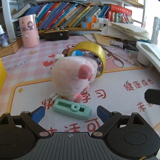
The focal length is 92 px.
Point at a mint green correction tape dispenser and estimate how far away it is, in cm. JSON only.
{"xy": [72, 110], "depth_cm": 14.7}
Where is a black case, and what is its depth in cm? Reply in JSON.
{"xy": [56, 33], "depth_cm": 40.0}
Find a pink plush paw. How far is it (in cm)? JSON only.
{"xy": [72, 78], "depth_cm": 13.5}
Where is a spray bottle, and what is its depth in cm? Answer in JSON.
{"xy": [2, 35], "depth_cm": 29.5}
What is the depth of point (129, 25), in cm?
38.8
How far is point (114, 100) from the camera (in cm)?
17.8
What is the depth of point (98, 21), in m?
0.459
